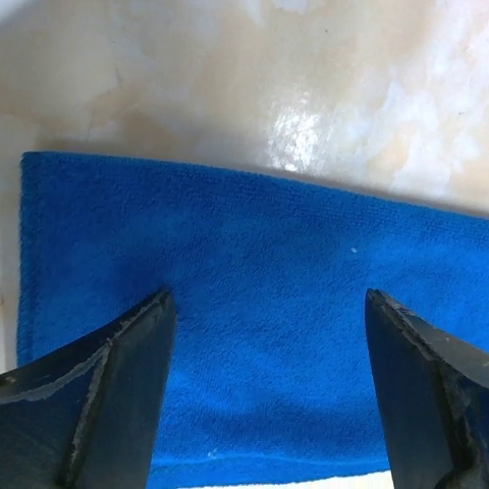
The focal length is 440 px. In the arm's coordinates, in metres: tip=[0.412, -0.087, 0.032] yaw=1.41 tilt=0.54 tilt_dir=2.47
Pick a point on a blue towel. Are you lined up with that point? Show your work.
Blue towel: at (269, 250)
Going straight down, the gripper lands at: (258, 284)
Gap right in the image ≈ 0.004 m
Gap up in the image ≈ 0.013 m
Image right, in the arm's axes = (cos(yaw), sin(yaw)) = (cos(1.41), sin(1.41)) = (0.160, 0.987)
Image up, in the arm's axes = (-sin(yaw), cos(yaw)) = (-0.987, 0.160)
Move = gap right · image right + gap up · image up = 0.004 · (0.160, 0.987) + 0.013 · (-0.987, 0.160) = (-0.012, 0.006) m
Target = tip + move = (0.412, -0.087) + (-0.012, 0.006) = (0.400, -0.081) m
Length of the move = √((-0.012)² + 0.006²) = 0.013 m
Lined up (within 0.02 m)? 0.013 < 0.02, so yes
